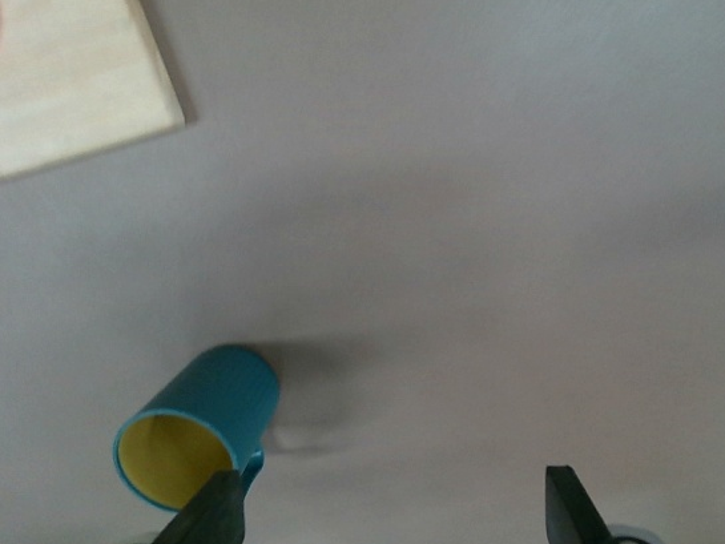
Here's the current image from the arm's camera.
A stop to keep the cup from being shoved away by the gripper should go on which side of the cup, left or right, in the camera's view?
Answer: Left.
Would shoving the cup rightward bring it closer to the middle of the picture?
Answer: Yes.
